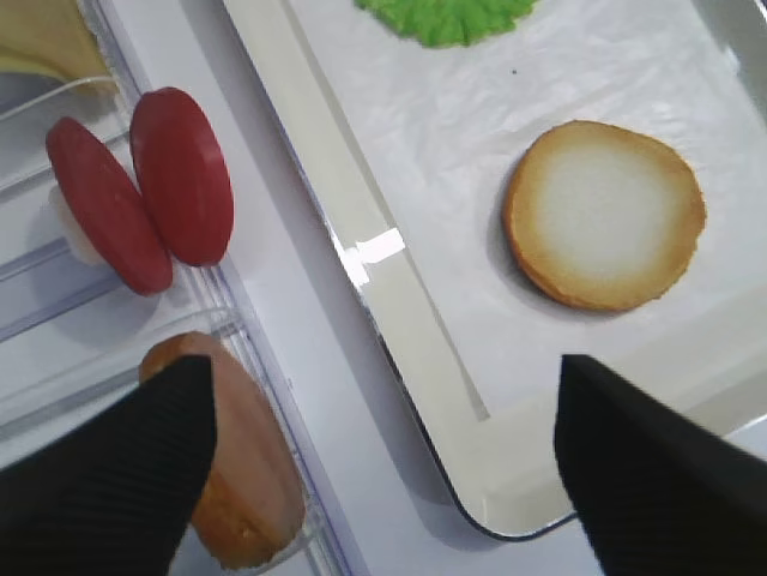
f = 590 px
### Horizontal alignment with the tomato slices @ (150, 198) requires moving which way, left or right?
left

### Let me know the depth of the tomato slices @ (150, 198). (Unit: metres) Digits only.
0.285

